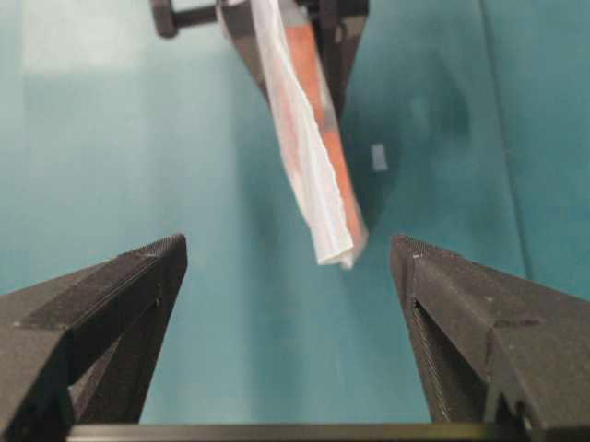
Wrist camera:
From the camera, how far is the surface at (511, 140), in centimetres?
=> 41.2 centimetres.
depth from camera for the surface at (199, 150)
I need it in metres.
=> 0.419 metres.
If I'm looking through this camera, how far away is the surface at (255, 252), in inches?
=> 16.0 inches.
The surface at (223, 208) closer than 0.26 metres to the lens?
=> Nope.
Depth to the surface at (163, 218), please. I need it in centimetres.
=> 41.2 centimetres.
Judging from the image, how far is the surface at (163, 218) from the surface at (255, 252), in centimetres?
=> 6.8 centimetres.
